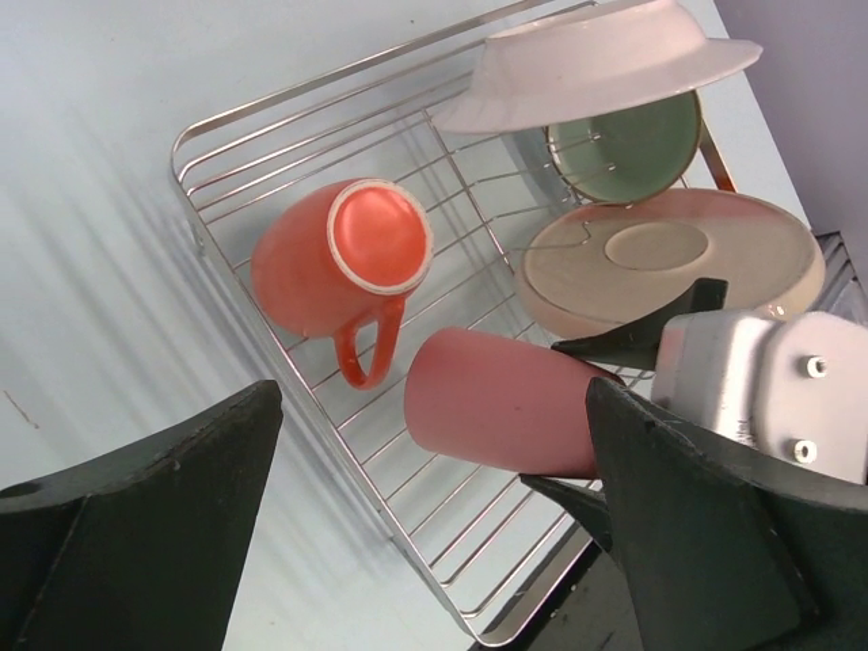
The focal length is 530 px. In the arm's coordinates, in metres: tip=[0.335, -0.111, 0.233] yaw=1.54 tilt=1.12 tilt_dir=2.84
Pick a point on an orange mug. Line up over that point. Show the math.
Orange mug: pixel (335, 267)
Going straight down, the gripper lands at: (268, 408)
Gap right in the image ≈ 0.003 m
Gap up in the image ≈ 0.063 m
Image right, in the arm's axes = (cos(yaw), sin(yaw)) = (cos(1.54), sin(1.54)) = (0.031, 1.000)
Image up, in the arm's axes = (-sin(yaw), cos(yaw)) = (-1.000, 0.031)
Move = gap right * image right + gap up * image up = 0.003 * (0.031, 1.000) + 0.063 * (-1.000, 0.031) = (-0.063, 0.005) m
Goal = tip + move = (0.335, -0.111) + (-0.063, 0.005) = (0.272, -0.106) m
Length of the move = sqrt((-0.063)^2 + 0.005^2) = 0.063 m
Lined up to begin with (within 0.02 m)? 0.063 >= 0.02, so no
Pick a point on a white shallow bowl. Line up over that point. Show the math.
White shallow bowl: pixel (589, 61)
Going straight down, the gripper lands at: (268, 408)
Gap right in the image ≈ 0.130 m
Gap up in the image ≈ 0.189 m
Image right, in the arm's axes = (cos(yaw), sin(yaw)) = (cos(1.54), sin(1.54)) = (0.031, 1.000)
Image up, in the arm's axes = (-sin(yaw), cos(yaw)) = (-1.000, 0.031)
Move = gap right * image right + gap up * image up = 0.130 * (0.031, 1.000) + 0.189 * (-1.000, 0.031) = (-0.185, 0.136) m
Goal = tip + move = (0.335, -0.111) + (-0.185, 0.136) = (0.150, 0.025) m
Length of the move = sqrt((-0.185)^2 + 0.136^2) = 0.230 m
Lined up to begin with (within 0.02 m)? 0.230 >= 0.02, so no
